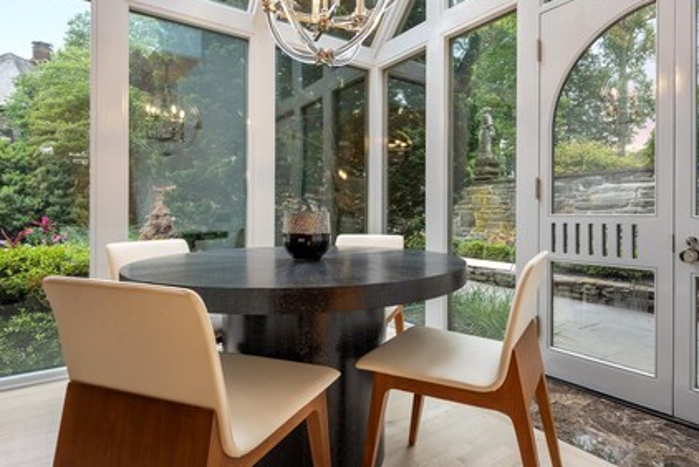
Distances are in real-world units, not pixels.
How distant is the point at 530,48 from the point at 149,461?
2.73 m

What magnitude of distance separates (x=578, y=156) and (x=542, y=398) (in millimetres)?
1466

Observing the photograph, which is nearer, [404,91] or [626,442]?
[626,442]

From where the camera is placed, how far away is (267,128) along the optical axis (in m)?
3.49

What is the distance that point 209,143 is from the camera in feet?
10.9

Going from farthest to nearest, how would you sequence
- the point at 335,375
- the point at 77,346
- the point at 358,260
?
1. the point at 358,260
2. the point at 335,375
3. the point at 77,346

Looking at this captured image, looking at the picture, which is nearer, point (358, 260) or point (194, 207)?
point (358, 260)

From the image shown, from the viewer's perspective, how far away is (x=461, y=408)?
2.29 m

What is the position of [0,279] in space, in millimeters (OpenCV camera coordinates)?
(-1984, 252, 2777)

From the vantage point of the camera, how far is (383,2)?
1892 mm

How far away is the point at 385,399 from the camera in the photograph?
1498 mm

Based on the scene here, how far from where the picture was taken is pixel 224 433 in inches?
41.7

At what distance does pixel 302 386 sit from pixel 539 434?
4.11 feet

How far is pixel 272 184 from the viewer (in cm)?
354

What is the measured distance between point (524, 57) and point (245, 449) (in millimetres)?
2591

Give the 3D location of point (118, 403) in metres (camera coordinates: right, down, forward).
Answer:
(-0.55, 0.41, 1.15)

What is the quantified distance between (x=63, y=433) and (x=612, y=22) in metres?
2.84

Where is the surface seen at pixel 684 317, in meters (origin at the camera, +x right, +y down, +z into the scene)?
(1.58, 0.39, 1.95)

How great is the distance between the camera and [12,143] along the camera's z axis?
2.73 metres

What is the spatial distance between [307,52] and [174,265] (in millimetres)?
1126

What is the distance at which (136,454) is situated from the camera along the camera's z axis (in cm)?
112

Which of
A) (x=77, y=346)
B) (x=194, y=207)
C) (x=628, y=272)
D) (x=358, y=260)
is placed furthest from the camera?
(x=194, y=207)

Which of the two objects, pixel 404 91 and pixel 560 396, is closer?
pixel 560 396
